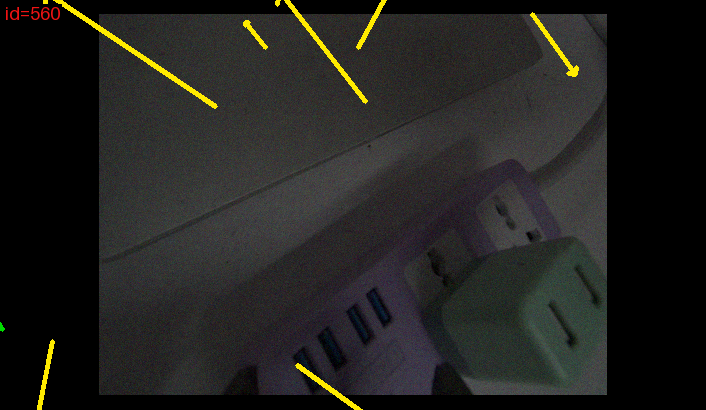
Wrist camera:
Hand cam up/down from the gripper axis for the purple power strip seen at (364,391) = down
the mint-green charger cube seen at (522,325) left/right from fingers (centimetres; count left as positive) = -5
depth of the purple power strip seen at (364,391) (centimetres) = 11
